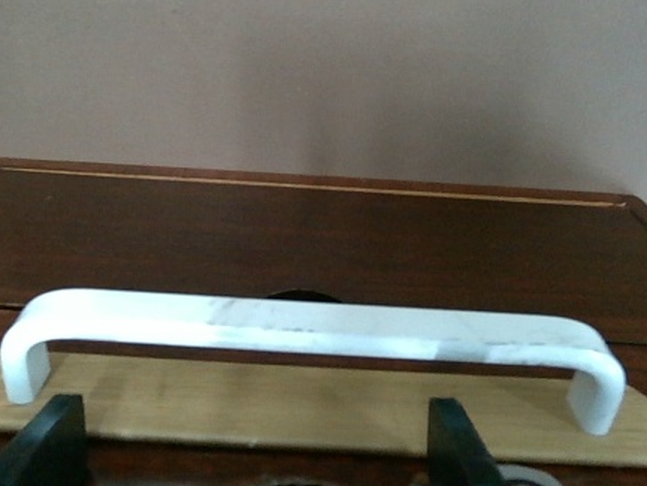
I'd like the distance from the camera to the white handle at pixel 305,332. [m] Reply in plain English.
The white handle at pixel 305,332 is at a depth of 0.148m.
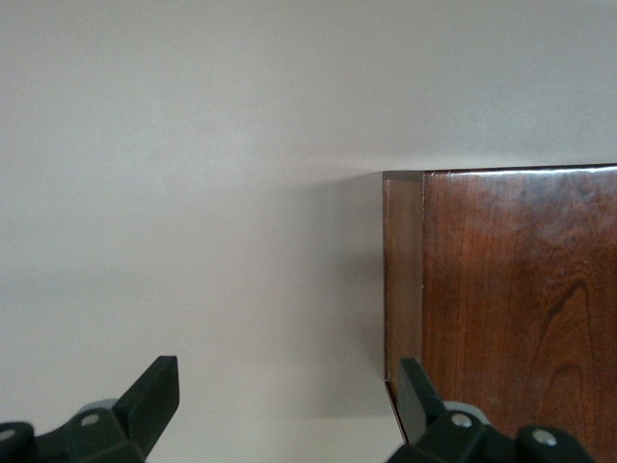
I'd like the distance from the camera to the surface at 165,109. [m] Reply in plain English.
The surface at 165,109 is at a depth of 0.546m.
